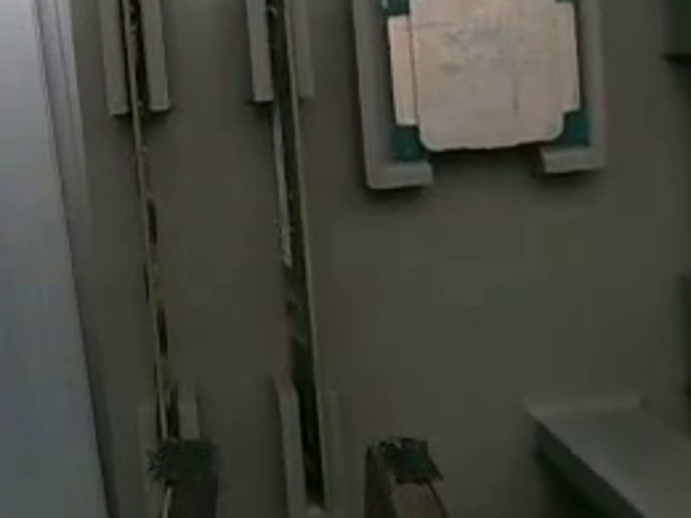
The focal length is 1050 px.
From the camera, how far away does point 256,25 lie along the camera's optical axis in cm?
25.3

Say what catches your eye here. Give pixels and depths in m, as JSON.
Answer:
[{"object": "ram", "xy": [296, 200], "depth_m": 0.262}]

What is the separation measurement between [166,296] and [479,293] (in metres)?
0.085

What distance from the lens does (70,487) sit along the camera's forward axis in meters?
0.294

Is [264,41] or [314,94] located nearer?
[264,41]

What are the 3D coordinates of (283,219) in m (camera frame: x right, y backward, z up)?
(-0.017, -0.274, 0.011)

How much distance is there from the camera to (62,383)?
0.948 feet

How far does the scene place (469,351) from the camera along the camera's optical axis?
0.972 feet

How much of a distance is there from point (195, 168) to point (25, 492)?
0.340 ft

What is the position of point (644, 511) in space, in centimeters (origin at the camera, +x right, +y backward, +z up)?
(6.4, -24.1, -5.4)

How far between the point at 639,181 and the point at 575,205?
0.019m

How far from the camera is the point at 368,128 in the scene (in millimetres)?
272

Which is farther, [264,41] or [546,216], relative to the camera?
[546,216]

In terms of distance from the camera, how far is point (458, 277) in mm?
292

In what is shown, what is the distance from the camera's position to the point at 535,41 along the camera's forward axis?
10.70 inches

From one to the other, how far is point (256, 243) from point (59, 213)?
0.055 m

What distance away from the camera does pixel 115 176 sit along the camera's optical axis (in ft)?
0.897
